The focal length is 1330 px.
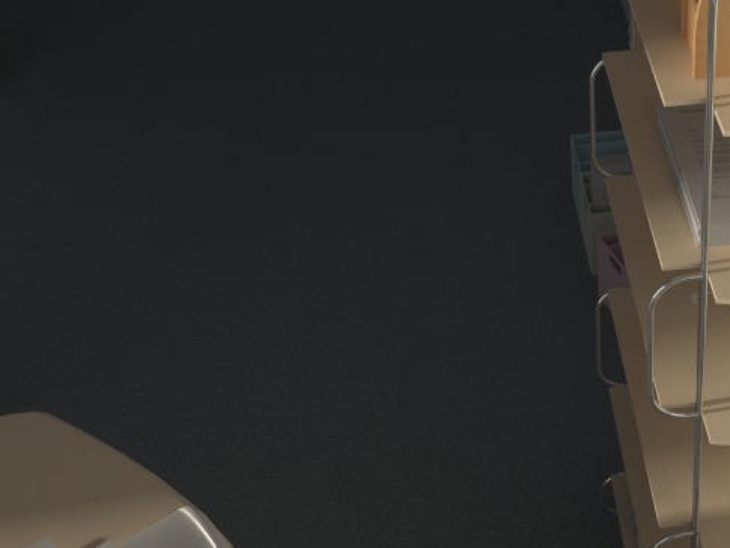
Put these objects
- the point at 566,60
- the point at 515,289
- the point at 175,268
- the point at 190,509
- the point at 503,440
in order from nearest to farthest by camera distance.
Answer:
the point at 190,509 < the point at 503,440 < the point at 515,289 < the point at 175,268 < the point at 566,60

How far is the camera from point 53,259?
148 inches

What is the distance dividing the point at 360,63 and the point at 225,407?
1.59m

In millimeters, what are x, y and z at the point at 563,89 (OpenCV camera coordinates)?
(624, -579, 4140)

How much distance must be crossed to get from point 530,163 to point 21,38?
2.03m

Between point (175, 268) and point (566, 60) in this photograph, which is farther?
point (566, 60)

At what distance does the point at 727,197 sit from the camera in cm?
172

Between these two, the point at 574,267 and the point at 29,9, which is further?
the point at 29,9

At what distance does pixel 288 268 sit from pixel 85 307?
54cm

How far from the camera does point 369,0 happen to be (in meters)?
4.75

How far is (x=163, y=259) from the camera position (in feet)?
12.2

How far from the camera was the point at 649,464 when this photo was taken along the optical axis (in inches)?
82.2

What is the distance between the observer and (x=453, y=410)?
3.12m

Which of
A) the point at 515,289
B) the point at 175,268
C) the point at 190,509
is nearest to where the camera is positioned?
the point at 190,509

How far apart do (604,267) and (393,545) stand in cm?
90

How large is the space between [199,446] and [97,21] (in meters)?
2.24

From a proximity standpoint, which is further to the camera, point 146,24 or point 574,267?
point 146,24

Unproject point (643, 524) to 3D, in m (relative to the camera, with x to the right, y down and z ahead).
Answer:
(0.48, 0.43, 2.31)

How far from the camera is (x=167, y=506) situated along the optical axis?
202cm

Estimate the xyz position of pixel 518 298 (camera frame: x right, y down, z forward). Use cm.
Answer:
(39, 6, 340)

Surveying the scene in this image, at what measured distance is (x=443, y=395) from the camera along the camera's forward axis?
317 centimetres

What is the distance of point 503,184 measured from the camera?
3787 mm

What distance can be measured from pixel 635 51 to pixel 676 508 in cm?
71
